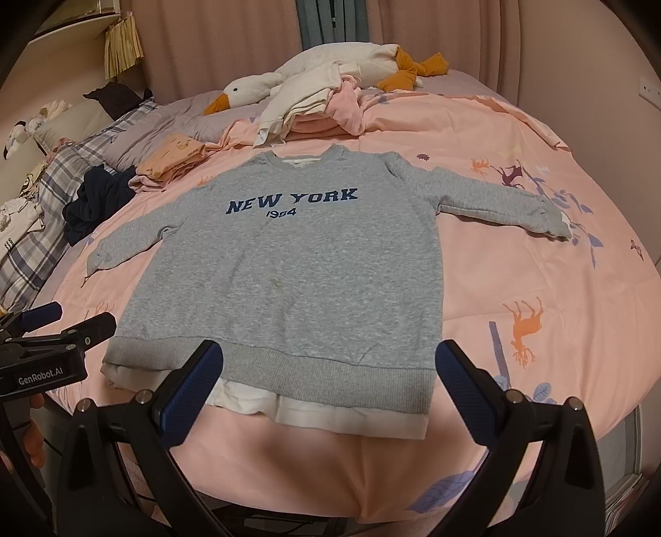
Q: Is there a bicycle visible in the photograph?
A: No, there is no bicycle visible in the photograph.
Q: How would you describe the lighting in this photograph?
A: The scene is evenly lit with soft indoor light.
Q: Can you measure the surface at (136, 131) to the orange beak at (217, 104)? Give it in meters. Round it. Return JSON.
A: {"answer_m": 0.38}
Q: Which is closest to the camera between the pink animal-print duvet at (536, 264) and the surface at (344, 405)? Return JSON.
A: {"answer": "surface at (344, 405)"}
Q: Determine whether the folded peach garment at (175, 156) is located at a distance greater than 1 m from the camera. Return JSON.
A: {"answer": false}
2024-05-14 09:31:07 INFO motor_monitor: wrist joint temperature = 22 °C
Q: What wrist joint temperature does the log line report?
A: 22 °C
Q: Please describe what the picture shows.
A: The picture shows a grey sweatshirt with dark blue lettering laid out on a pink patterned bed cover, with a plush bird and other clothes behind it and dark gripper jaws in the foreground.
